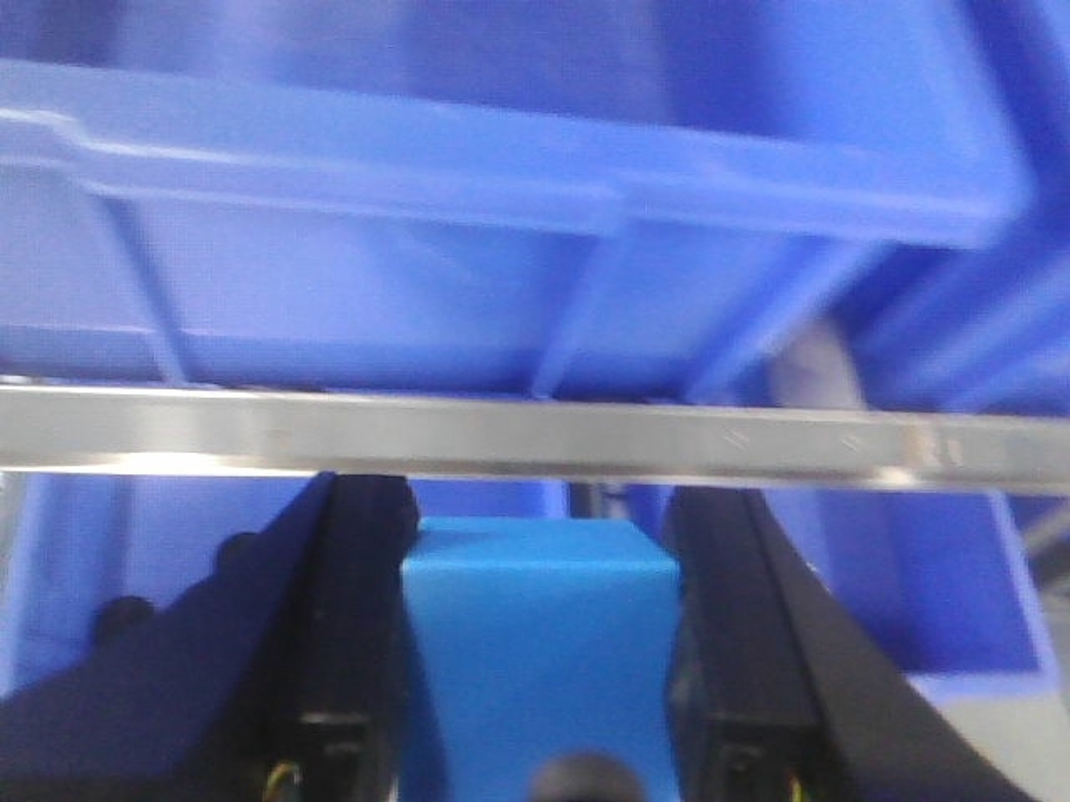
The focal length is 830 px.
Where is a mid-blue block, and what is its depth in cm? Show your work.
Position in the image: (540, 650)
Edge pixels: (539, 518), (539, 767)
Span in pixels = 767 - 518 = 249 px
Actual span ~ 3.0 cm
Depth = focal length * actual span / span in pixels = 830 * 3.0 / 249 = 10.0 cm
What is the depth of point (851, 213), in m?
0.216
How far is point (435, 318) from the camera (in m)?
0.294
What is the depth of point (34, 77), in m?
0.177
